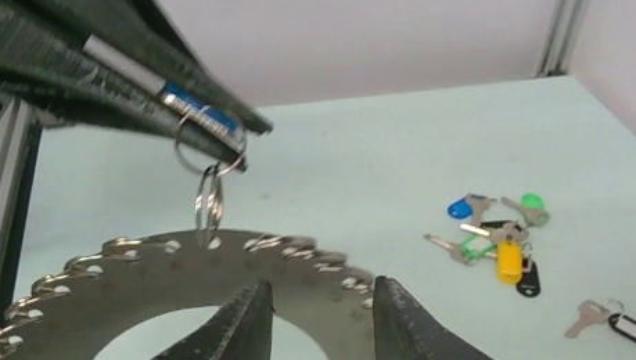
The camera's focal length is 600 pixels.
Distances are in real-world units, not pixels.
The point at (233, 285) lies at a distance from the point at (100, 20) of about eight centimetres.
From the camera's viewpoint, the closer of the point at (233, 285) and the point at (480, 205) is the point at (233, 285).
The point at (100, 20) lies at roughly fifteen centimetres from the camera.
